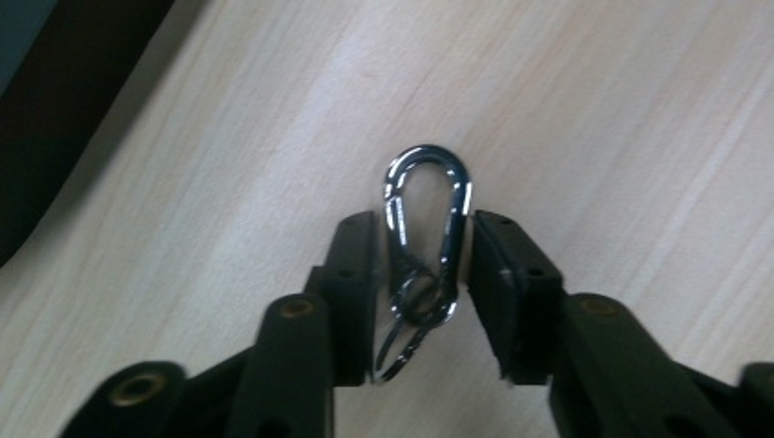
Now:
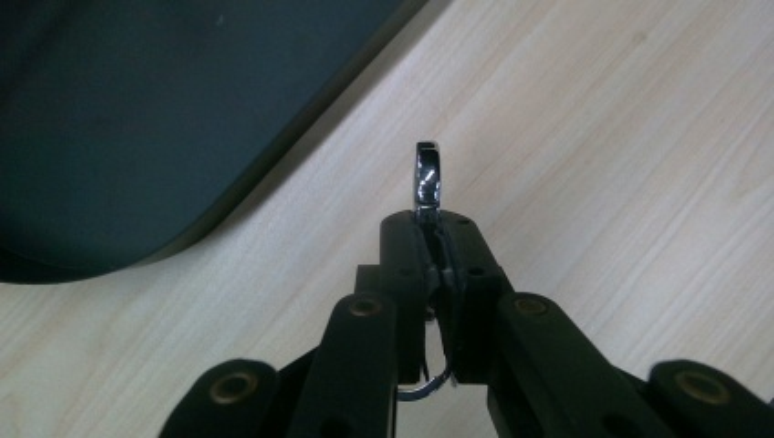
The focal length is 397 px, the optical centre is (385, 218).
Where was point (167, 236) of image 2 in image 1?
out of view
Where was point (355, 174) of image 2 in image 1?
[223, 121]
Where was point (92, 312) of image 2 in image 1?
out of view
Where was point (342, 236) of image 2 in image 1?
[222, 220]
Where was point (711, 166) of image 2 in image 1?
out of view
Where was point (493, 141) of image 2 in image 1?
[432, 34]
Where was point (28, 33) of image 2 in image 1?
out of view
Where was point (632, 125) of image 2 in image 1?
out of view
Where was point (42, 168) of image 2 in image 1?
out of view
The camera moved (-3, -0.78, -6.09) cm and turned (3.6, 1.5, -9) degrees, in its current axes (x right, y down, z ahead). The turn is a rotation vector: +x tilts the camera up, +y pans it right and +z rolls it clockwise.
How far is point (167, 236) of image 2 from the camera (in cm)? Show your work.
Same point in image 1: out of view, so can't triangulate
Estimated depth ≈ 16.8 cm
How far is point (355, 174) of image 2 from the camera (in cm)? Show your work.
Same point in image 1: (223, 121)
Lens distortion: small
With the camera's turn undone = (223, 121) rotated by (-3.6, -1.5, 9) degrees = (229, 121)
Parallax in x = 229 − 355 = -126 px
Pixels from centre = 229 − 385 = -156 px
Depth = (focal length × move right − pixels from centre × move ahead) ÷ parallax = (397 × (-3) − (-156) × (-6.09)) ÷ (-126) = (-1191 − 950.04) ÷ (-126) = -2141.04 ÷ (-126) = 17.0 cm
